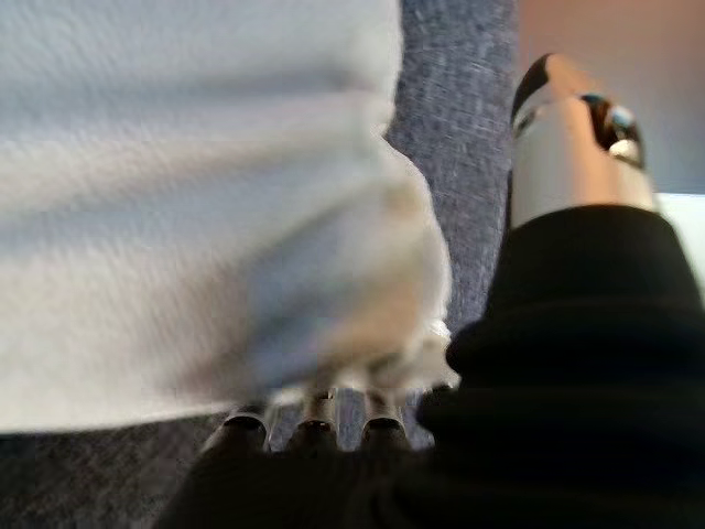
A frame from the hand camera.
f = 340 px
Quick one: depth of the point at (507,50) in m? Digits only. 0.251
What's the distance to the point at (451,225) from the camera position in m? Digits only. 0.275
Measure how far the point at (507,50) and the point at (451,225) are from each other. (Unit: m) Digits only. 0.135
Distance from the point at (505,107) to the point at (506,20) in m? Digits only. 0.058
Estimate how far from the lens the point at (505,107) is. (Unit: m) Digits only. 0.264
